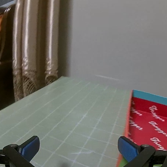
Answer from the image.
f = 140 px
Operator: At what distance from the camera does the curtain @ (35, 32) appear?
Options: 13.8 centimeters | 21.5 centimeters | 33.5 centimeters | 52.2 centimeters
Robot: 52.2 centimeters
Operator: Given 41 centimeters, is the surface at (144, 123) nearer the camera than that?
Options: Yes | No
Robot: Yes
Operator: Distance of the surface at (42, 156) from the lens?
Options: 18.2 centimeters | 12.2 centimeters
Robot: 18.2 centimeters
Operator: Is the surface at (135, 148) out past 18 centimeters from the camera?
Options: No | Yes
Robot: No
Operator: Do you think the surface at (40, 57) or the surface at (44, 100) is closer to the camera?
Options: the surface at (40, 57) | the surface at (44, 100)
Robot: the surface at (44, 100)
